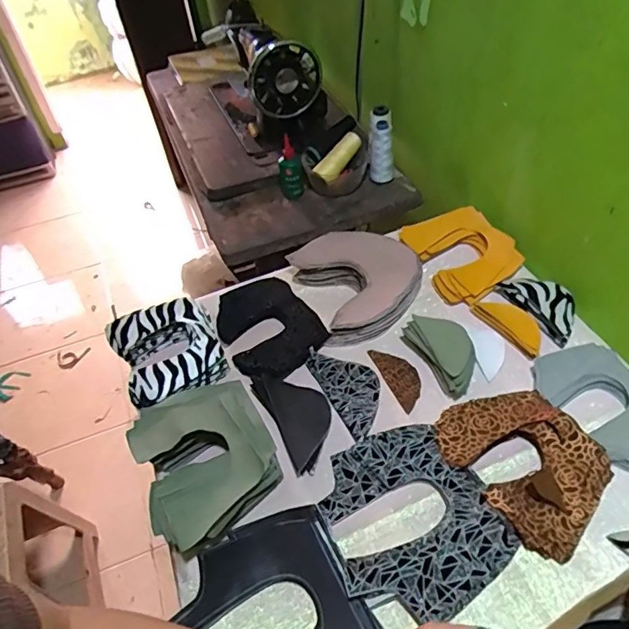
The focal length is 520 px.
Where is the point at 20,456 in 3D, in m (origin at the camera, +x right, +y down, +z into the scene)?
(-0.707, 0.342, 1.240)

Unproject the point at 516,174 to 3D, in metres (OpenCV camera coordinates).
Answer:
(0.299, -0.207, 0.766)

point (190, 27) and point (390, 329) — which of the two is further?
point (190, 27)

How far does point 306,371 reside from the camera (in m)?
0.72

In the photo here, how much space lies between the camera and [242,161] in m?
1.07

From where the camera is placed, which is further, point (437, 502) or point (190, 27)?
point (190, 27)

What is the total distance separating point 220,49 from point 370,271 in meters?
1.00

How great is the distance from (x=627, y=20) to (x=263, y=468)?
0.59m

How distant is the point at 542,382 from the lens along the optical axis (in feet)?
2.11

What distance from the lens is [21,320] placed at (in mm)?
1957

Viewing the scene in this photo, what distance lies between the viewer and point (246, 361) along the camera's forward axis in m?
0.71

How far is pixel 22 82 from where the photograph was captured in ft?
7.83

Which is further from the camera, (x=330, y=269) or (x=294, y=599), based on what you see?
(x=330, y=269)

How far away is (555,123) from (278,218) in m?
0.47

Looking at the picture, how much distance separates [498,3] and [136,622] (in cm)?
79.6

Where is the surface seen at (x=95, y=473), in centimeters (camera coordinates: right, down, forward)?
(-61.2, 44.3, 143.8)

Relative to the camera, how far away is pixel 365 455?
23.65 inches

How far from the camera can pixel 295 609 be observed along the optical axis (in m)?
0.52

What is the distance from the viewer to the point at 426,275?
0.81 meters

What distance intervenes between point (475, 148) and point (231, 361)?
0.52 m

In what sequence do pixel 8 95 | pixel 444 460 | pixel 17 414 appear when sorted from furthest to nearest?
pixel 8 95 → pixel 17 414 → pixel 444 460

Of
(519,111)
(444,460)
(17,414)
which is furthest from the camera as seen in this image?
(17,414)

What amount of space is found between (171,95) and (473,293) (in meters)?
0.96
